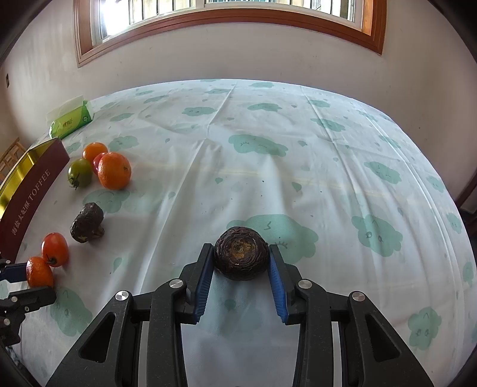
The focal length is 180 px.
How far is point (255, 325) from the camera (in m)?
0.10
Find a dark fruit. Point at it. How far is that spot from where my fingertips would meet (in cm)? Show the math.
Where the fingertips would meet: pixel (240, 252), depth ≈ 12.9 cm
Dark fruit: pixel (241, 251), depth ≈ 10.7 cm
Forward = object depth − fingertip depth = 10.7 − 12.9 = -2.2 cm
Right of the fingertips ≈ 0.0 cm
Down from the fingertips ≈ -0.6 cm
Straight-line distance = √(forward² + right² + down²) = √((-2.2)² + 0.0² + (-0.6)²) = 2.3 cm
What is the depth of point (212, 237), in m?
0.14
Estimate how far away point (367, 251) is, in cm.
12.5
